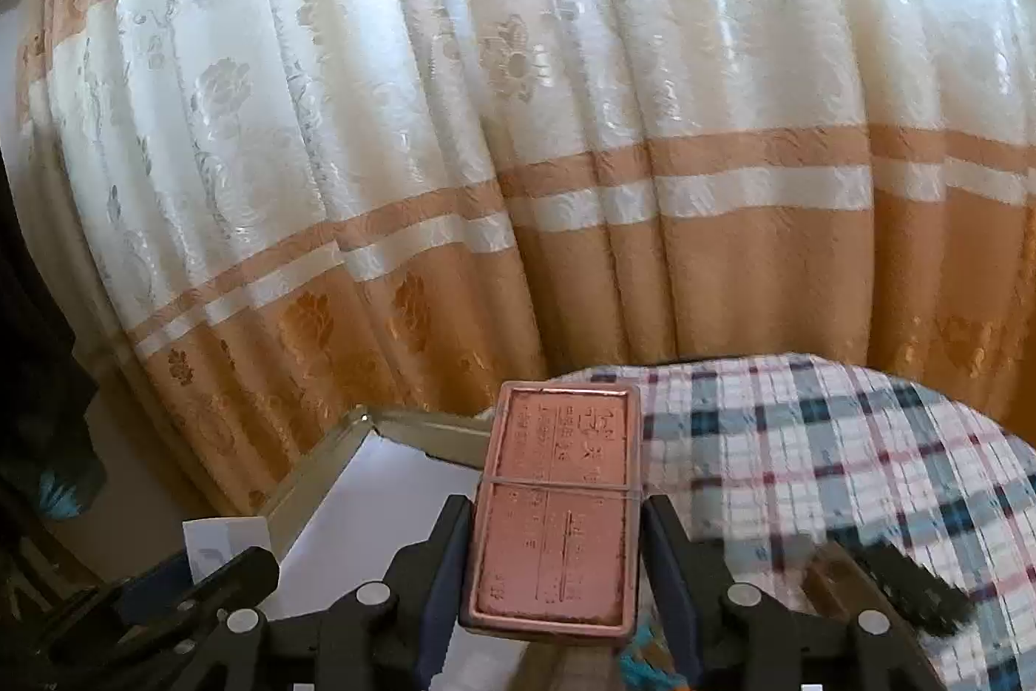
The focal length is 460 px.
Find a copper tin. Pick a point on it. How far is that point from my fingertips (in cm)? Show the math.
Where the fingertips would meet: pixel (558, 514), depth ~ 12.9 cm
Copper tin: pixel (557, 509), depth ~ 11.1 cm
Ahead = object depth - fingertip depth = 11.1 - 12.9 = -1.8 cm
Right of the fingertips ~ 0.0 cm
Down from the fingertips ~ -0.6 cm
Distance = sqrt(ahead**2 + right**2 + down**2) = sqrt((-1.8)**2 + 0.0**2 + (-0.6)**2) = 1.9 cm
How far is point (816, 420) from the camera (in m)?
0.28
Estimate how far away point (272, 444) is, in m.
0.77
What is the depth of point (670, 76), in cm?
27.5
